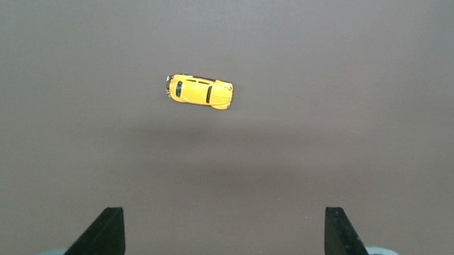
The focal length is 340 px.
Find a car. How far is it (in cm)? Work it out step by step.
Location: (201, 91)
Opposite edges: (167, 85), (232, 97)
Size in the image = √((232 - 167)² + (97 - 85)²) = 66 px
True size ≈ 10.9 cm
Distance from the camera = focal length · true size / size in the image = 340 · 10.9 / 66 = 56.2 cm
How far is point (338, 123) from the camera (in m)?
0.60
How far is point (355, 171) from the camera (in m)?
0.62
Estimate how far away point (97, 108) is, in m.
0.59
